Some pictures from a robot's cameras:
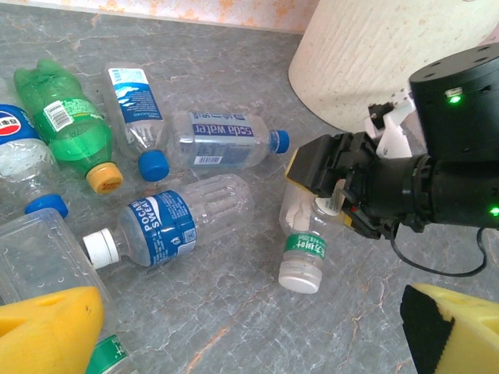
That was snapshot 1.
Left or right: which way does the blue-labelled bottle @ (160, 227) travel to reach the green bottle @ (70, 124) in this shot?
left
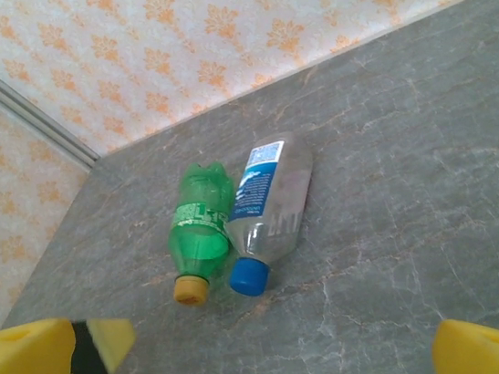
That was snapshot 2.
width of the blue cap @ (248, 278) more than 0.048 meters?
nope
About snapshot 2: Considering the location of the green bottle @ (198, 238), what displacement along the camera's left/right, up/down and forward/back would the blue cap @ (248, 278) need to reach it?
left 0.049 meters / up 0.027 meters / forward 0.055 meters
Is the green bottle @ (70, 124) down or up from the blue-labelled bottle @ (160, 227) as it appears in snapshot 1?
up
